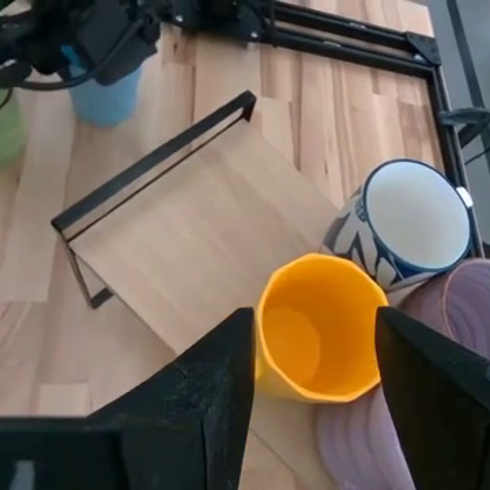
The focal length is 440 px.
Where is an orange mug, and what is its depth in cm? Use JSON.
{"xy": [323, 298], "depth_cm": 31.6}
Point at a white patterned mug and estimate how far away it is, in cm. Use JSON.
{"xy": [400, 229], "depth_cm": 29.5}
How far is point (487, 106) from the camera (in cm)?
218.1
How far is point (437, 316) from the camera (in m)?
0.292
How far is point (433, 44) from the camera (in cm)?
76.5
